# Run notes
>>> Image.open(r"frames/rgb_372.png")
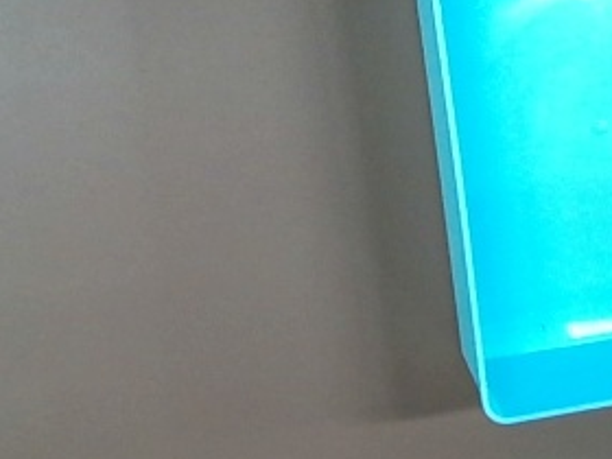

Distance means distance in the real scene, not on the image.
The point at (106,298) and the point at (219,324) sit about 3.3 inches from each other.
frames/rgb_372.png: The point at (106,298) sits 23.4 inches from the camera.
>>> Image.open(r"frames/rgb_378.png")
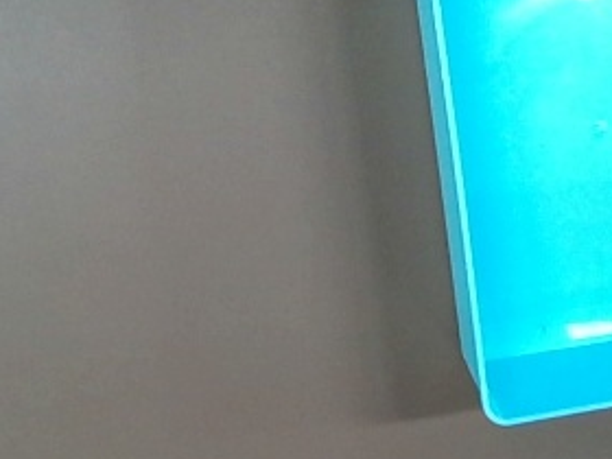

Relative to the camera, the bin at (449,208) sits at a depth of 22.1 inches.
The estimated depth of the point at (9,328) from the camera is 23.4 inches.
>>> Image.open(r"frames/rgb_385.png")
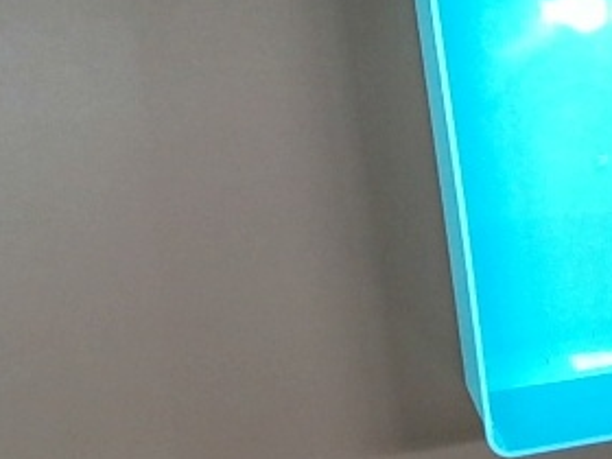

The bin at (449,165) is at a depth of 20.9 inches.
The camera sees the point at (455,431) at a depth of 24.1 inches.
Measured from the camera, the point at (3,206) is 23.2 inches away.
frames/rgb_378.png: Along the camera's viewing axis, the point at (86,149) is 23.0 inches out.
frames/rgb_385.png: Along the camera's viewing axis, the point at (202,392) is 23.8 inches out.
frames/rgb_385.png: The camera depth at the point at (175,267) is 23.5 inches.
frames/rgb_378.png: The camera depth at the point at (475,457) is 24.3 inches.
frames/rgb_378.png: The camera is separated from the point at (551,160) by 23.5 inches.
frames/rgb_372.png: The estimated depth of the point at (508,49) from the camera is 23.2 inches.
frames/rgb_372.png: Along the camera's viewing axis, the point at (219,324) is 23.6 inches out.
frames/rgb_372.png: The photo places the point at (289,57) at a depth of 23.0 inches.
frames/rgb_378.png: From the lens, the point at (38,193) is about 23.1 inches away.
